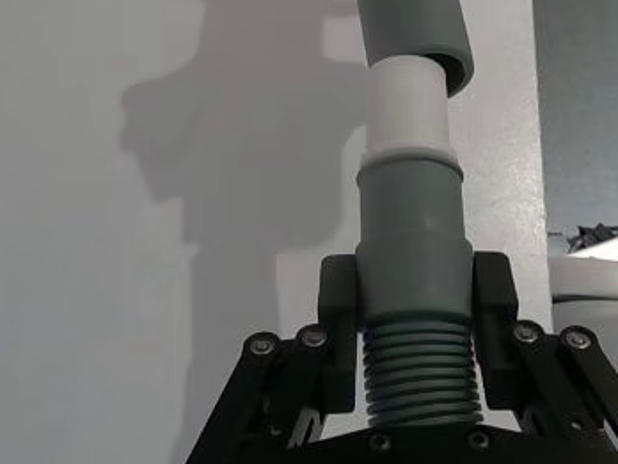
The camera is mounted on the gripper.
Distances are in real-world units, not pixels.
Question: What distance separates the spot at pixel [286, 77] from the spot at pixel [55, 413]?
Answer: roughly 16.7 cm

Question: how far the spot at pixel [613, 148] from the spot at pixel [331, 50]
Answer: roughly 87.7 cm

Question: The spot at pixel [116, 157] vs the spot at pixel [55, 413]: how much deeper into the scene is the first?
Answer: roughly 4.5 cm

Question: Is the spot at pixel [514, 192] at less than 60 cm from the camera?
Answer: yes

